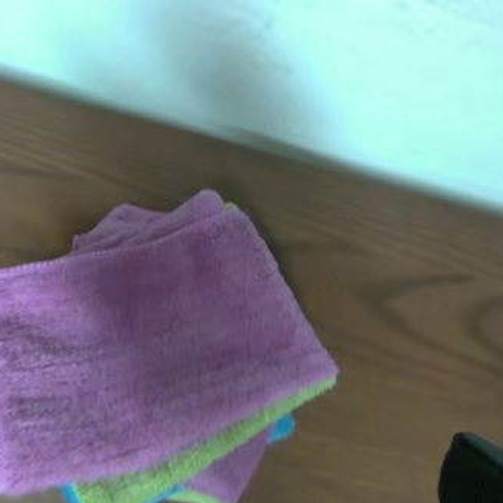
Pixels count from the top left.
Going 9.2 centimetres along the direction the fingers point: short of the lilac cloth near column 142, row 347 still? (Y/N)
Y

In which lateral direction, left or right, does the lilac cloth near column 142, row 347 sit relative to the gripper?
left

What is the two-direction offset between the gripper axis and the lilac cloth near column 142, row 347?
left by 3.0 centimetres, then down by 6.4 centimetres

